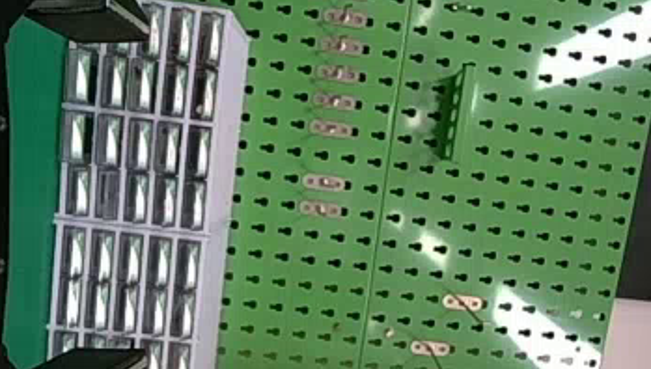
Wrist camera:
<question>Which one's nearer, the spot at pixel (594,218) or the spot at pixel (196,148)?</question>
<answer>spot at pixel (196,148)</answer>
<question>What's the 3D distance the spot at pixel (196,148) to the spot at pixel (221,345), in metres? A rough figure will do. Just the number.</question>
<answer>0.40</answer>
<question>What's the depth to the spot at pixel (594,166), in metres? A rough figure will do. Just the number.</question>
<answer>0.73</answer>
